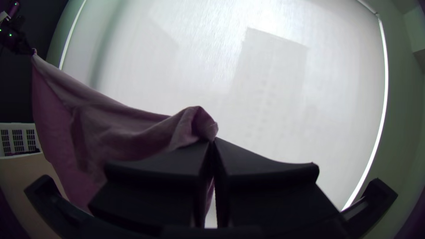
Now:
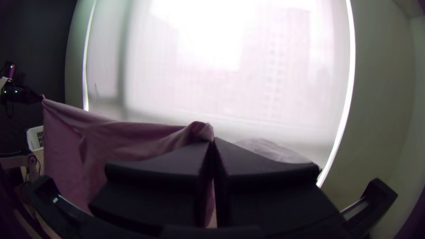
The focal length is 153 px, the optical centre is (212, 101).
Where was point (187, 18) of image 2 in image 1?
[195, 36]
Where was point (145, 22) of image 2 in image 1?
[137, 28]
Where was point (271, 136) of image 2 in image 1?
hidden
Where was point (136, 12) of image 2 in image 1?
[130, 11]
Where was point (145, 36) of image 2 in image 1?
[132, 47]
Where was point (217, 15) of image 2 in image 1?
[240, 42]
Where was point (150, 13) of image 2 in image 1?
[146, 16]
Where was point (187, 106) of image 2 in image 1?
hidden
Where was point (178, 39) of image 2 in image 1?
[176, 64]
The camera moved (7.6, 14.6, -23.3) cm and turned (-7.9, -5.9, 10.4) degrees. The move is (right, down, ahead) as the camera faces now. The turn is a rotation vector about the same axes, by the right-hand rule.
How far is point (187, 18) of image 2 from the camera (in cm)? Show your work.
In image 1: (195, 36)
Lens distortion: too large to triangulate
Estimated depth ≈ 70.3 cm
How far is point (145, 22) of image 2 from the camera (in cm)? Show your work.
In image 1: (137, 28)
Lens distortion: too large to triangulate
Estimated depth ≈ 75.7 cm
